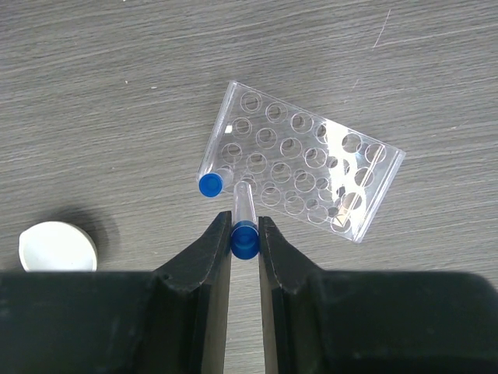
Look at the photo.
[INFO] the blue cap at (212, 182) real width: 0.013 m.
